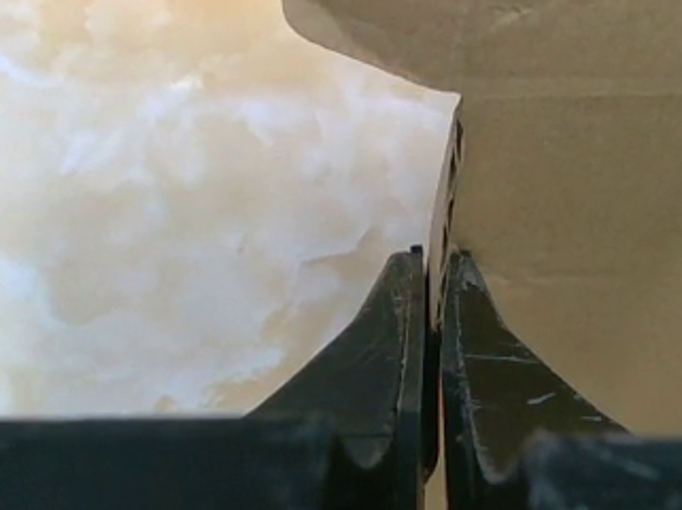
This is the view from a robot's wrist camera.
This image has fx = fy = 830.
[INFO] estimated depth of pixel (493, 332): 0.106 metres
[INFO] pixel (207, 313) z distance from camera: 0.247 metres
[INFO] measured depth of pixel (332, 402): 0.086 metres
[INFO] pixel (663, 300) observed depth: 0.163 metres
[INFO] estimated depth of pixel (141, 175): 0.257 metres
